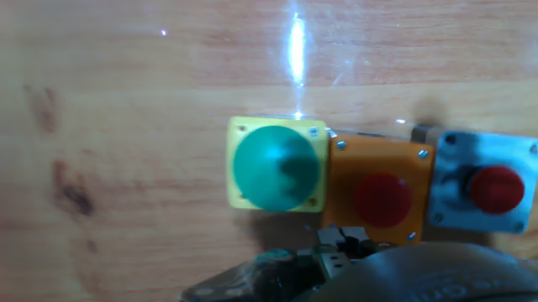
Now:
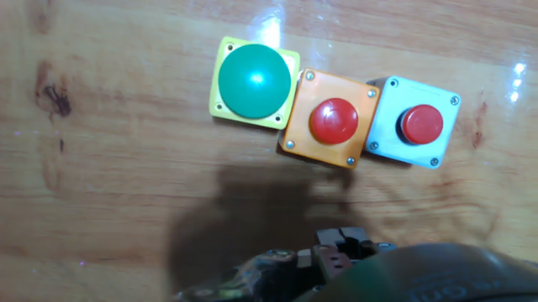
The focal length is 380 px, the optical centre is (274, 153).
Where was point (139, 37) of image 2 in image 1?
[148, 120]
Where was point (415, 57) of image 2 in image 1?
[472, 86]
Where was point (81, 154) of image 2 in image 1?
[111, 252]
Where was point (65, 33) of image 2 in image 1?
[73, 129]
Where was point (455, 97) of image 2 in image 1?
[535, 146]
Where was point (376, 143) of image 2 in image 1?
[439, 215]
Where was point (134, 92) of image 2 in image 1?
[153, 180]
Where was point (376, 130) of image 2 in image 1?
[436, 198]
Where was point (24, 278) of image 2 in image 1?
out of view
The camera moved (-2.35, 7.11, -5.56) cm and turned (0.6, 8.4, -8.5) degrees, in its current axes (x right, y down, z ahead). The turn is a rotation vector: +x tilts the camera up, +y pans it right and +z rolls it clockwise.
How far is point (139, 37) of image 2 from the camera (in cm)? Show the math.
Same point in image 1: (148, 120)
Lens distortion: small
With the camera's turn undone = (148, 120) rotated by (-0.6, -8.4, 8.5) degrees = (89, 98)
Shift in y = 98 - 37 = 61 px
Pixels from centre = 98 - 153 = -55 px
Depth = (focal length * move down - pixels from centre * move ahead) / shift = (380 * 7.11 - (-55) * (-5.56)) / 61 = (2701.8 - 305.8) / 61 = 2396 / 61 = 39.3 cm
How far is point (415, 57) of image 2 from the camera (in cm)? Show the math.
Same point in image 1: (472, 86)
Lens distortion: small
With the camera's turn undone = (472, 86) rotated by (-0.6, -8.4, 8.5) degrees = (412, 118)
Shift in y = 118 - 57 = 61 px
Pixels from centre = 118 - 153 = -35 px
Depth = (focal length * move down - pixels from centre * move ahead) / shift = (380 * 7.11 - (-35) * (-5.56)) / 61 = (2701.8 - 194.6) / 61 = 2507.2 / 61 = 41.1 cm
